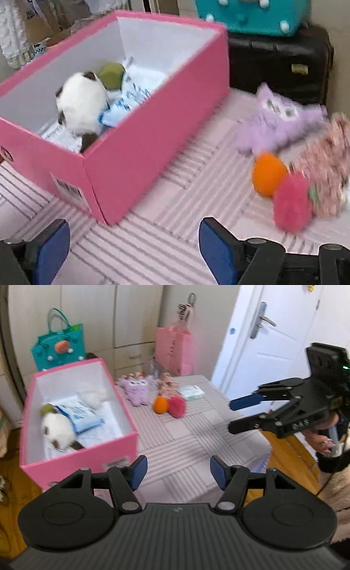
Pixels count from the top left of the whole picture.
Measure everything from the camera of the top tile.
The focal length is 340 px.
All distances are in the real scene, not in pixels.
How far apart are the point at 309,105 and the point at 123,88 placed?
665 mm

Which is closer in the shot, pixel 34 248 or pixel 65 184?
pixel 34 248

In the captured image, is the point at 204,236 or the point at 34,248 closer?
the point at 34,248

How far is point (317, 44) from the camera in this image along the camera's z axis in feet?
2.90

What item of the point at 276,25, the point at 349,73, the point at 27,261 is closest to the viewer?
the point at 27,261

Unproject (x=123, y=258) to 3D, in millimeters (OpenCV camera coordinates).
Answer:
(-49, 115, 331)

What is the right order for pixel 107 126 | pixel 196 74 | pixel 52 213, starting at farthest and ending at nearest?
pixel 107 126, pixel 196 74, pixel 52 213

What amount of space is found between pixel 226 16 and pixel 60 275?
2.766 ft

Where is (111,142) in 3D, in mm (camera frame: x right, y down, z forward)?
(-57, 0, 311)

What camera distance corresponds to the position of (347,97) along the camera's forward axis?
1111 millimetres

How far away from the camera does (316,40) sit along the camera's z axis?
35.33 inches

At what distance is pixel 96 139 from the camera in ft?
1.51

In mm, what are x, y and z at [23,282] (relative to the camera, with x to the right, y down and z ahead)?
(-34, 32, 69)

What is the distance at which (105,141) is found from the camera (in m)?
0.30

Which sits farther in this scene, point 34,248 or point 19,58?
point 19,58

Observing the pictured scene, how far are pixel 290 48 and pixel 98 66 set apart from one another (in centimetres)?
57.9

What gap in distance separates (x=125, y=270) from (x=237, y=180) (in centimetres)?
16.2

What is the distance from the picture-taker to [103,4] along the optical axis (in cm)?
137.8

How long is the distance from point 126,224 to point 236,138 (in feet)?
0.56

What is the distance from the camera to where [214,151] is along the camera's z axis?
1.418 feet

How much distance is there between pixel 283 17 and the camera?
86.5 centimetres

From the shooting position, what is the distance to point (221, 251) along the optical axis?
115 millimetres

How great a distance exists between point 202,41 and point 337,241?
32.1 cm
